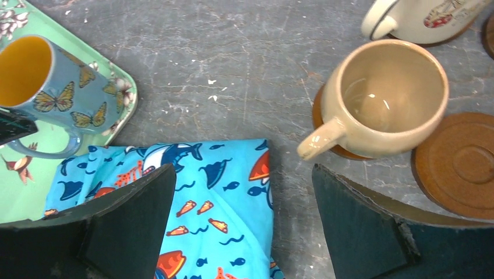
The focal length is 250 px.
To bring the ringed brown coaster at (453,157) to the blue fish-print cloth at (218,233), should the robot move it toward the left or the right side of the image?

left

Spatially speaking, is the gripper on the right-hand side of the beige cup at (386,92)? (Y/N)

N

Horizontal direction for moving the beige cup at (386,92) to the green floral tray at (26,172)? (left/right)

left

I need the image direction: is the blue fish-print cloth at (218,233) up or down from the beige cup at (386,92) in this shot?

down

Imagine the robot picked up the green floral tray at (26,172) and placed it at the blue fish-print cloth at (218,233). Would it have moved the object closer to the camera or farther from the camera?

closer

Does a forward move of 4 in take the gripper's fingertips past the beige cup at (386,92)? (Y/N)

N

